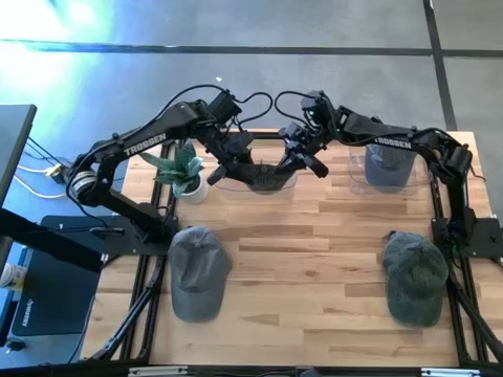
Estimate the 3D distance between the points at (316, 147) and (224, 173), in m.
0.243
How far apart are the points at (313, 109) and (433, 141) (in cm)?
28.1
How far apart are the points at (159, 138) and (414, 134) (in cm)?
55.9
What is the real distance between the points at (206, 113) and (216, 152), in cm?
9.7
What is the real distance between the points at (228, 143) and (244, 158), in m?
0.090
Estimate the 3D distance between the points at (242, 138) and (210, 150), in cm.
9.8
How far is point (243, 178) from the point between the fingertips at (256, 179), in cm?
3.7
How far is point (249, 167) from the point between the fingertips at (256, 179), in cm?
3.8
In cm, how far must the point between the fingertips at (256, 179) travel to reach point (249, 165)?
4.0
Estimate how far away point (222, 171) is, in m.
0.790
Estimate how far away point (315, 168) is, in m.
0.805
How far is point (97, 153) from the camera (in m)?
0.663
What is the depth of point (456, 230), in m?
0.917
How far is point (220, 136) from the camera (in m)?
0.823
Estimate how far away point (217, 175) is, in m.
0.782
